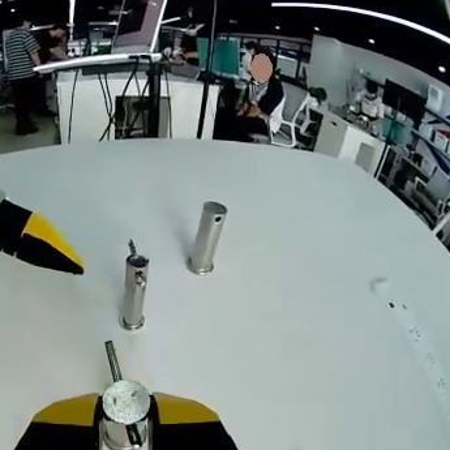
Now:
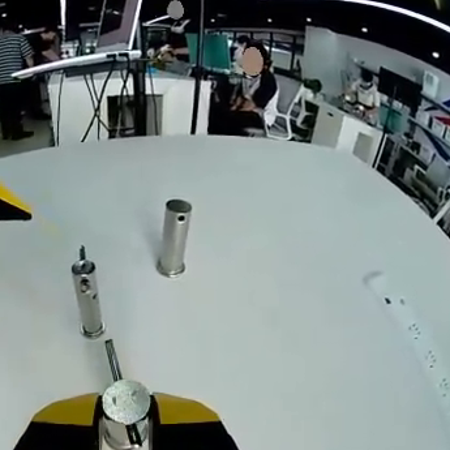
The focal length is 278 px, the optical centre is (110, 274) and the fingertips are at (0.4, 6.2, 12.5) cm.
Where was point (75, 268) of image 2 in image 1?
[130, 260]
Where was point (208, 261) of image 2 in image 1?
[227, 263]
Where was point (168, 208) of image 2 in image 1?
[205, 209]
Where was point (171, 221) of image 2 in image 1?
[207, 221]
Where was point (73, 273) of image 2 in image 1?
[128, 265]
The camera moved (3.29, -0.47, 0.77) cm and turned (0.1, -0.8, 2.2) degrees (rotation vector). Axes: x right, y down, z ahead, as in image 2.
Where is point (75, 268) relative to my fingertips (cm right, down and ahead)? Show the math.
Same point in image 1: (130, 260)
Lens distortion: small
Without the rotation = (130, 260) rotated by (-0.1, 0.8, -2.2) degrees = (133, 260)
Shift in x = 133 − 75 = 58 px
Pixels from centre = 133 − 110 = 23 px
Depth = (focal length × move right − pixels from centre × move ahead) ÷ shift = (278 × 3.29 − 23 × 0.77) ÷ 58 = (914.62 − 17.71) ÷ 58 = 896.91 ÷ 58 = 15.5 cm
Right of the camera = (x − centre x) × depth ÷ focal length = (75 − 110) × 15.5 ÷ 278 = -2.0 cm
Down from the camera = (y − centre y) × depth ÷ focal length = (268 − 274) × 15.5 ÷ 278 = -0.3 cm
From the fingertips = (right, down, depth) − fingertips = (-2.0, -0.3, 15.5) − (0.4, 6.2, 12.5) = (-2.4, -6.5, 3.0) cm
If I closed now, would that point be between the fingertips? no
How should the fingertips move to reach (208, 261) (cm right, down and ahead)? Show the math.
Same point in image 1: (227, 263)
Lens distortion: too large to triangulate
Depth by eye ≈ 24.9 cm
Right of the camera ≈ 9.1 cm
Down from the camera ≈ -1.2 cm
From the fingertips = (right, down, depth) − fingertips = (9.1, -1.2, 24.9) − (0.4, 6.2, 12.5) = (8.7, -7.4, 12.4) cm
If I closed now, would that point be between the fingertips? no
